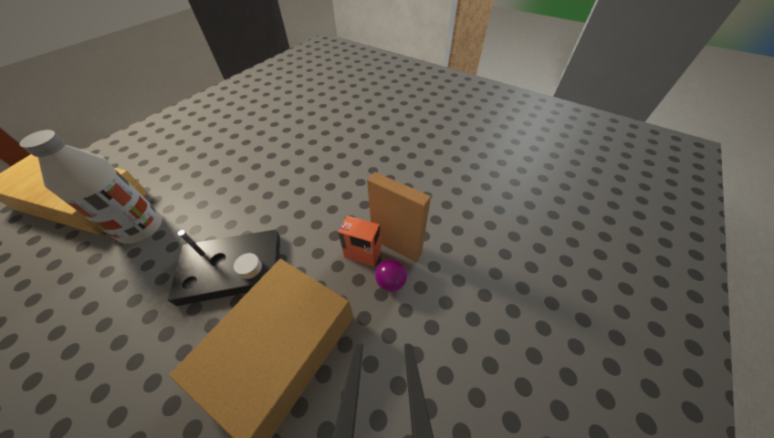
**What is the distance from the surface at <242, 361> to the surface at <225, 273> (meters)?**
0.132

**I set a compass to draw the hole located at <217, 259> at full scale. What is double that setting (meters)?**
0.020

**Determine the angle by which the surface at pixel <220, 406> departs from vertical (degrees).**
90

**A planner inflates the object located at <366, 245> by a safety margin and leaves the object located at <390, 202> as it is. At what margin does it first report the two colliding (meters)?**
0.009

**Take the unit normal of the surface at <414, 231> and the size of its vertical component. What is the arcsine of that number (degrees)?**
0

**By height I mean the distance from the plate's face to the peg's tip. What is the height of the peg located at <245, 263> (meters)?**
0.013

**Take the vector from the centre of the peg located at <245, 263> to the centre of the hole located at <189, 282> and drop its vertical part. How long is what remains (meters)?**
0.071

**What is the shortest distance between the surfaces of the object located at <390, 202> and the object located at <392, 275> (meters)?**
0.022

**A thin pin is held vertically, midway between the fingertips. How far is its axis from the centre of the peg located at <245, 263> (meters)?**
0.216

